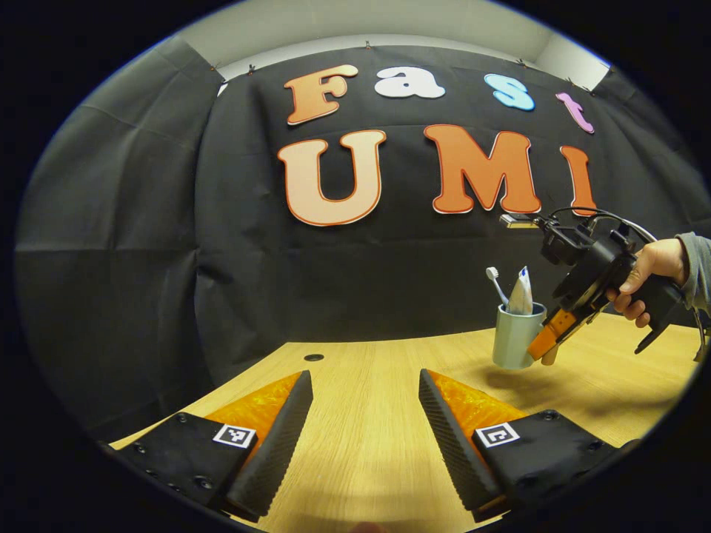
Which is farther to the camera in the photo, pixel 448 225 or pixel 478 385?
pixel 448 225

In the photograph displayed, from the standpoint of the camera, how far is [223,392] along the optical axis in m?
0.353

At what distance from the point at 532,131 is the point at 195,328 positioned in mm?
1276

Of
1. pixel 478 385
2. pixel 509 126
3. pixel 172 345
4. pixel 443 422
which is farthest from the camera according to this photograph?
pixel 509 126

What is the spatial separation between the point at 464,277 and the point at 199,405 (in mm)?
735

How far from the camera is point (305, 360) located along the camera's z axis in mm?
560

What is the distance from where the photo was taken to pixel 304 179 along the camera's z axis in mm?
640

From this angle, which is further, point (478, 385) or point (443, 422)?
point (478, 385)

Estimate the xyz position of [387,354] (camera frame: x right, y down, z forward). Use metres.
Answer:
(0.083, 0.258, 0.572)

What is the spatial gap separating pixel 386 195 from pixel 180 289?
0.628m

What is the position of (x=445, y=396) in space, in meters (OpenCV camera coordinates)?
(0.046, 0.076, 0.099)

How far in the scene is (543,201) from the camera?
0.556 meters

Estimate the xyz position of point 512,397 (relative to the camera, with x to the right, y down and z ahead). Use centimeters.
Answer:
(25.4, 24.0, 26.6)

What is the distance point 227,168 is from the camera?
603 mm

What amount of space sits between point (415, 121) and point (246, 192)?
568 millimetres

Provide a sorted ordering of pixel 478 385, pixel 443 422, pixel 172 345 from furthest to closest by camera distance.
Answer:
1. pixel 172 345
2. pixel 478 385
3. pixel 443 422

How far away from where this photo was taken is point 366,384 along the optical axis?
0.404 meters

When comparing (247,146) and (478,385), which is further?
(247,146)

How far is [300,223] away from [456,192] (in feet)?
1.500

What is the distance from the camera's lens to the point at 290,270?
0.691 meters

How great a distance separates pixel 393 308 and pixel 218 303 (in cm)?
51.5

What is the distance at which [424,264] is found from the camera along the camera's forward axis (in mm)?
642

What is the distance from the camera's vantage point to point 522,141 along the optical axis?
0.525 metres
